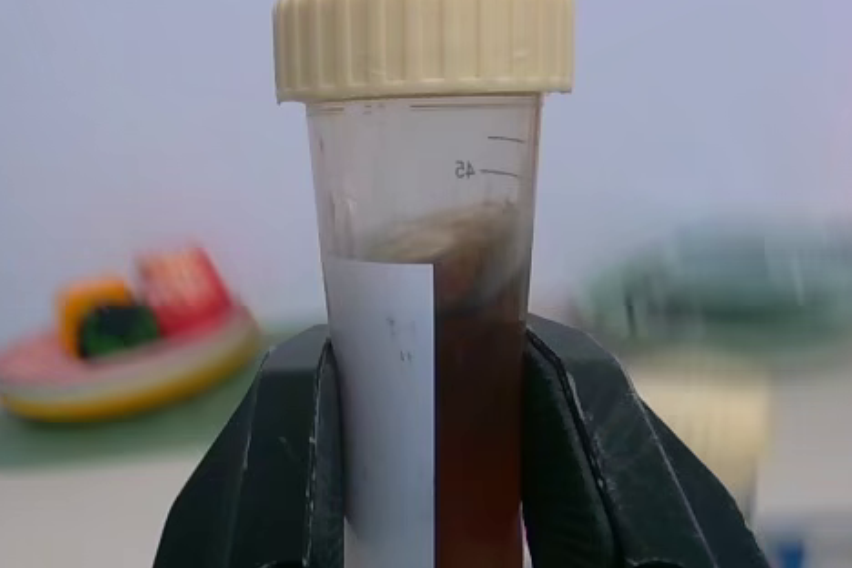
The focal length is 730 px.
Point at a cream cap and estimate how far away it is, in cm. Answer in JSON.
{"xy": [439, 30], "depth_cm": 6.9}
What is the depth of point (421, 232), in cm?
7.5
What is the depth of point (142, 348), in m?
0.494
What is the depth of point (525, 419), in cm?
8.4
